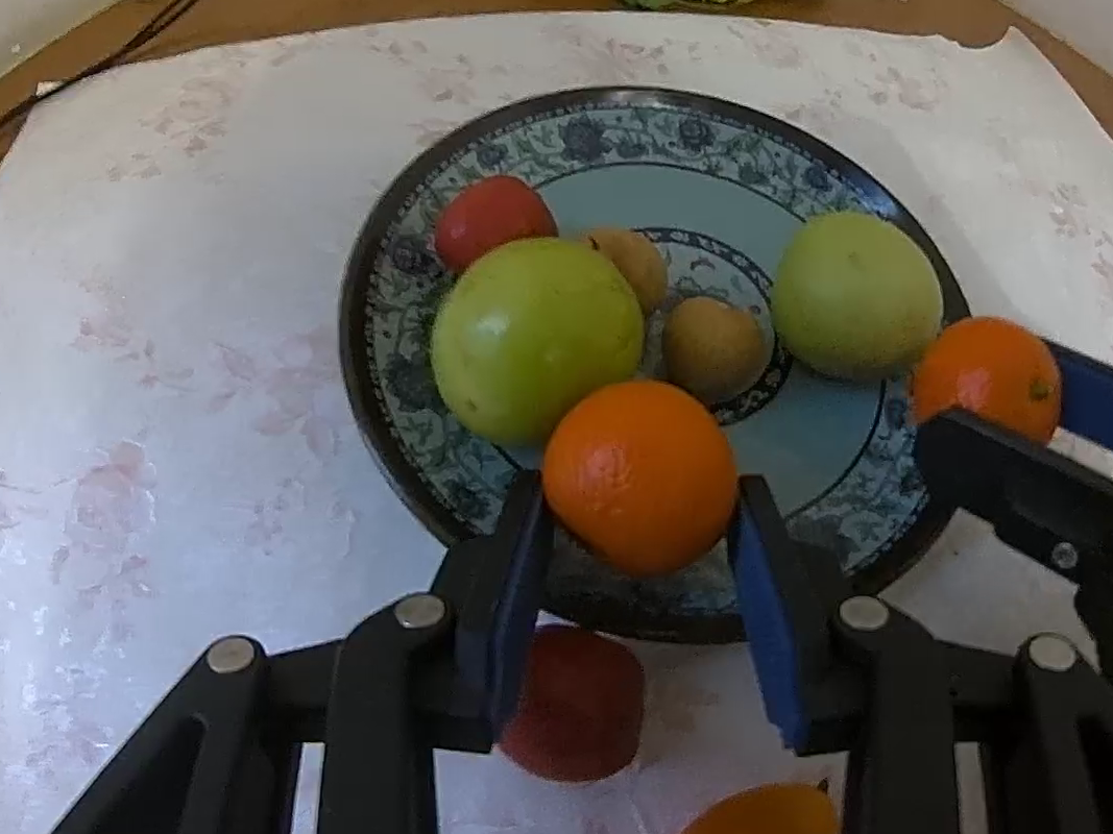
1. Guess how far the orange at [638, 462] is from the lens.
I'd say 10.3 centimetres.
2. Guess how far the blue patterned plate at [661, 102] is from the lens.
I'd say 21.3 centimetres.
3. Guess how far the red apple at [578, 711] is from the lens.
I'd say 9.6 centimetres.
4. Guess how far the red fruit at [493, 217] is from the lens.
I'd say 15.1 centimetres.
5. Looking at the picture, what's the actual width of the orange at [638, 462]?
About 3.4 centimetres across.
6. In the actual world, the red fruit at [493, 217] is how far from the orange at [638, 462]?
~7.6 centimetres
